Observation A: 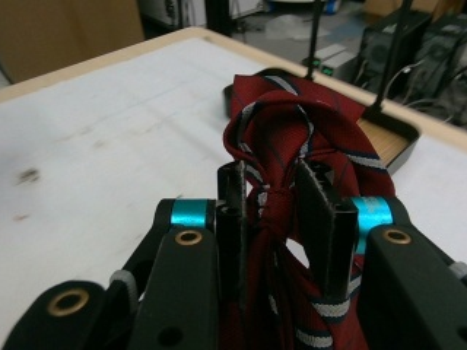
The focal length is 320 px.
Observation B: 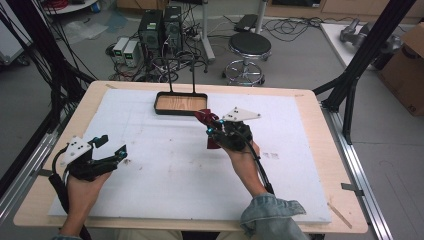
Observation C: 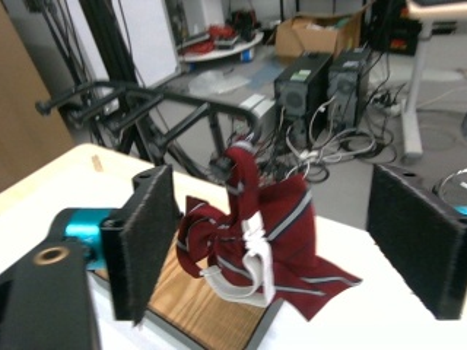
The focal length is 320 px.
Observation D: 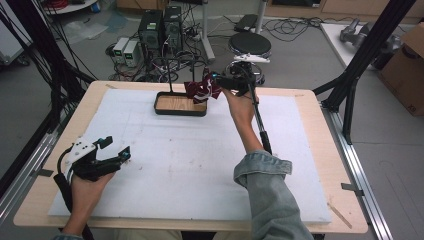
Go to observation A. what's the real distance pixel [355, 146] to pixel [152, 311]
96 millimetres
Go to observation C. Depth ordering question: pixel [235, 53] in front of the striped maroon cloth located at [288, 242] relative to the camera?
No
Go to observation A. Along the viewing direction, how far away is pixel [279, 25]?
2360 millimetres
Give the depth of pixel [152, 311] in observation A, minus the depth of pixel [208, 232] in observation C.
-181 millimetres
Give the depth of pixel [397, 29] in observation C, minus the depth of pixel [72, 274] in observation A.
2073 millimetres
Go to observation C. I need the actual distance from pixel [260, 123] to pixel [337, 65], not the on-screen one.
1522 millimetres
